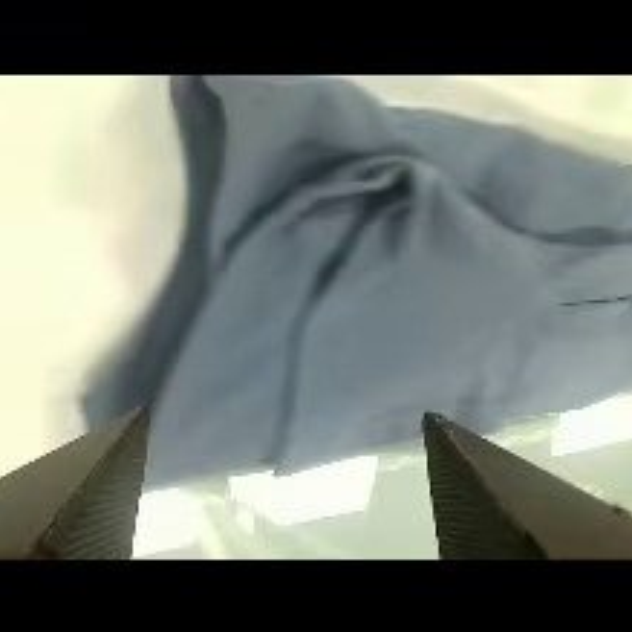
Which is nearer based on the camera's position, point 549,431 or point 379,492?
point 379,492

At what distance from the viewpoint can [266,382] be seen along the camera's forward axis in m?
0.33

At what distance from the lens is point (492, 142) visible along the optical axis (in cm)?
36.6

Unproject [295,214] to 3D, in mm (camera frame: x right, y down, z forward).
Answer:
(-9, -45, 311)

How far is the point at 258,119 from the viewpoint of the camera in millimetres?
278

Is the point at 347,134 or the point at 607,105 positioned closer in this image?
the point at 347,134

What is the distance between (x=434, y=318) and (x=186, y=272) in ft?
0.53

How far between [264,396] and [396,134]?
140 millimetres

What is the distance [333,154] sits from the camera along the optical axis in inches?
11.88

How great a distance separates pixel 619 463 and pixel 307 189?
43.3cm

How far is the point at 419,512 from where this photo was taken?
44.6 centimetres

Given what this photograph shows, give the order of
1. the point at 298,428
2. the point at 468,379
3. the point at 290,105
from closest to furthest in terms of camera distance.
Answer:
1. the point at 290,105
2. the point at 298,428
3. the point at 468,379

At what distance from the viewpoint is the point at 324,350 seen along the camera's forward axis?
349mm

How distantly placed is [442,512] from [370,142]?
0.778ft

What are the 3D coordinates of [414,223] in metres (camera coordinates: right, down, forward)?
(0.050, -0.047, 0.355)

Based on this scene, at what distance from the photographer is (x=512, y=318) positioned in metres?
0.43

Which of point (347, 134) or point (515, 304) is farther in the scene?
point (515, 304)

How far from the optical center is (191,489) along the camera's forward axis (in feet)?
1.07

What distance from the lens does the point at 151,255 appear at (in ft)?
0.89

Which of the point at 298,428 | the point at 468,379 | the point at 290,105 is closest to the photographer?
the point at 290,105

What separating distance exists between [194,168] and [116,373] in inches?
3.52

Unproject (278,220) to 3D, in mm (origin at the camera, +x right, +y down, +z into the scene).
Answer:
(-16, -42, 304)

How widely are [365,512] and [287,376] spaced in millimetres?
121
